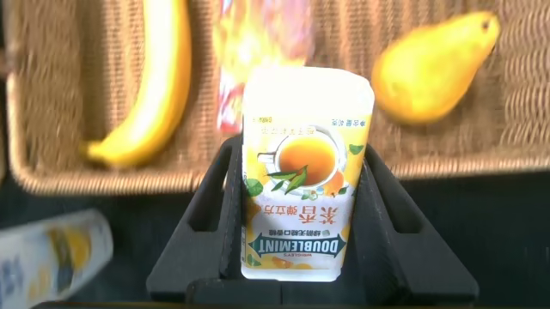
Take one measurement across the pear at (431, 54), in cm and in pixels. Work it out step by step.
True size ≈ 5.6 cm
Opposite edges: (409, 32), (466, 90)
Size in the image = √((466 − 409)² + (90 − 32)²) = 81 px
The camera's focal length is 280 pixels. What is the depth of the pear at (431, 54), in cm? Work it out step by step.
Distance from the camera = focal length × true size / size in the image = 280 × 5.6 / 81 = 19.4 cm
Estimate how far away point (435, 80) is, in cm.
18.4
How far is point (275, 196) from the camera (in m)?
0.094
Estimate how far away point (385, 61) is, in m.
0.204
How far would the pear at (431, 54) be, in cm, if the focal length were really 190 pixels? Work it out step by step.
Distance from the camera = focal length × true size / size in the image = 190 × 5.6 / 81 = 13.1 cm
